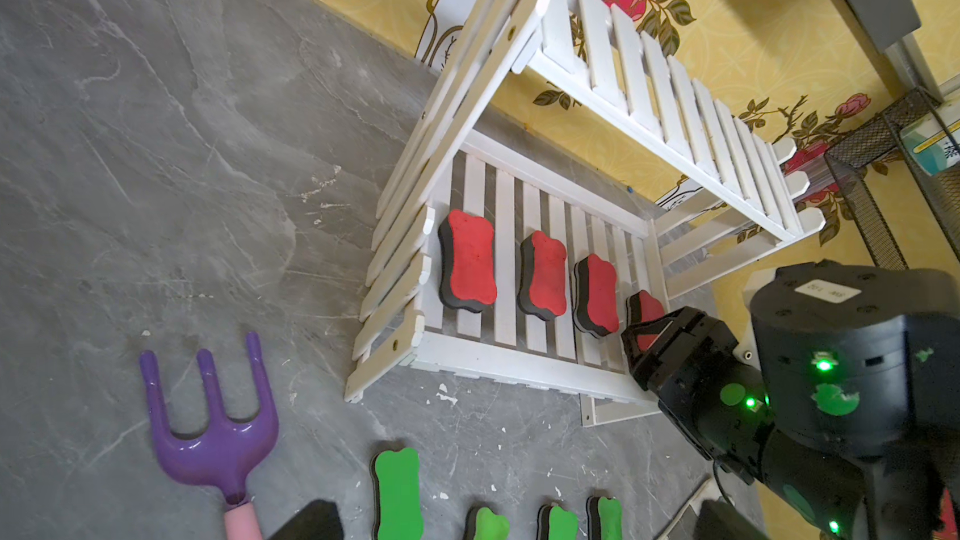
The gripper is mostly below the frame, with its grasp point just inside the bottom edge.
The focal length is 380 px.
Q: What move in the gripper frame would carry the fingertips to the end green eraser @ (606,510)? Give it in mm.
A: 108 millimeters to the right, 303 millimeters down, 228 millimeters forward.
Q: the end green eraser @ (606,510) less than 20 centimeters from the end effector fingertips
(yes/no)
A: No.
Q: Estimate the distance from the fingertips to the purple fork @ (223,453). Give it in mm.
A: 281 millimeters.
